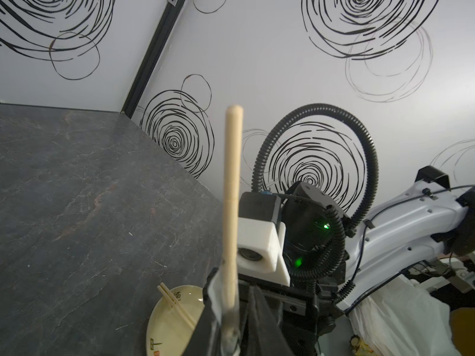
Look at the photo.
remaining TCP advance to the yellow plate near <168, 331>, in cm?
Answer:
Approximately 10.9 cm.
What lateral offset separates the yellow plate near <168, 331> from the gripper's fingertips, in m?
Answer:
0.100 m left.
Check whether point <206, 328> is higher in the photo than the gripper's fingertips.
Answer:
No.
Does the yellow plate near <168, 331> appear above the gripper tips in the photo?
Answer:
No.
